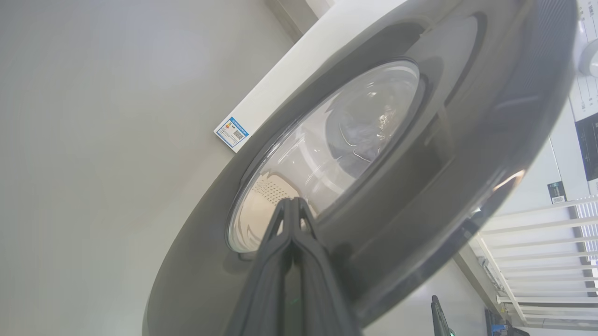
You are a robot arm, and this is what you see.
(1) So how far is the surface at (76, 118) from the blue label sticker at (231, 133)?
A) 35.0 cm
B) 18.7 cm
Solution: A
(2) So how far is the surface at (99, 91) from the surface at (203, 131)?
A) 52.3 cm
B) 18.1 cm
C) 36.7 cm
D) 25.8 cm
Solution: D
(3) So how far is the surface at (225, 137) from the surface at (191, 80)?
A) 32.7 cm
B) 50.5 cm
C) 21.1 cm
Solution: C
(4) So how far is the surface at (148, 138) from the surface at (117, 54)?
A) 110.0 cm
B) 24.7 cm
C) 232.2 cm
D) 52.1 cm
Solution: B
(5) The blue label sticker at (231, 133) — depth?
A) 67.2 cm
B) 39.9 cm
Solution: A
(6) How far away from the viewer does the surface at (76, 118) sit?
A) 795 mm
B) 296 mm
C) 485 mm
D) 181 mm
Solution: C
